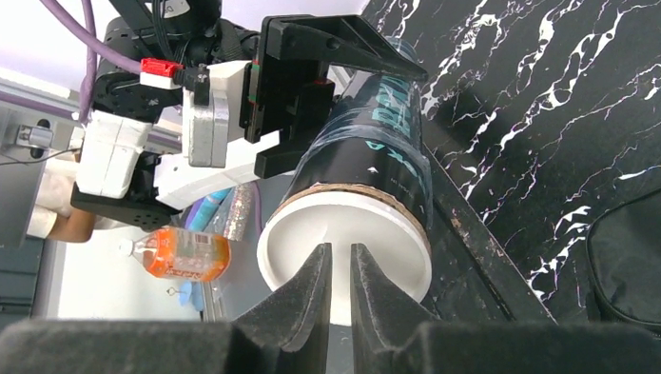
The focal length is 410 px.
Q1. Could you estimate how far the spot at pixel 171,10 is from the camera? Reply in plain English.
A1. The range from the camera to the spot at pixel 171,10 is 30.2 cm.

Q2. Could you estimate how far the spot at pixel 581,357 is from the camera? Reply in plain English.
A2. The range from the camera to the spot at pixel 581,357 is 3.1 cm.

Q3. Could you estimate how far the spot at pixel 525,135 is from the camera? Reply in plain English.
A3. The range from the camera to the spot at pixel 525,135 is 40.4 cm.

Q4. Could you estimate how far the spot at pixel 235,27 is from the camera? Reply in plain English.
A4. The range from the camera to the spot at pixel 235,27 is 34.5 cm.

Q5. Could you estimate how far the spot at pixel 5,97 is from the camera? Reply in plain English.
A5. The range from the camera to the spot at pixel 5,97 is 64.0 cm.

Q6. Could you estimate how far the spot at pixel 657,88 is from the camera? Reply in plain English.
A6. The range from the camera to the spot at pixel 657,88 is 32.2 cm.

